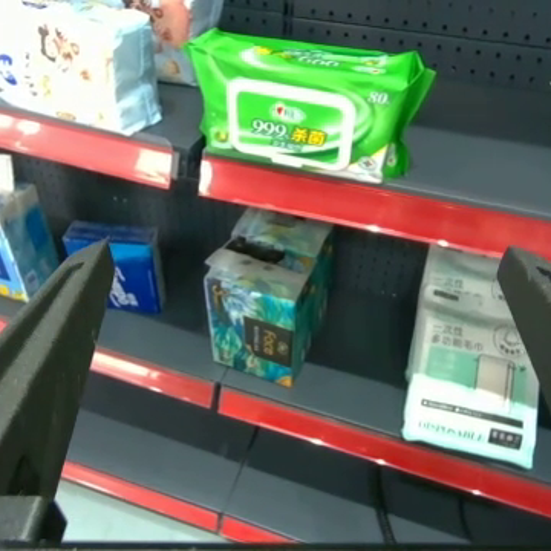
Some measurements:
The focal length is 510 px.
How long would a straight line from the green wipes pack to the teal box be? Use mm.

I get 277 millimetres.

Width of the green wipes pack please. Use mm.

The green wipes pack: about 108 millimetres.

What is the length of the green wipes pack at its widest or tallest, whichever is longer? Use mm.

I make the green wipes pack about 188 millimetres.

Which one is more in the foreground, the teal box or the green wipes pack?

The green wipes pack.

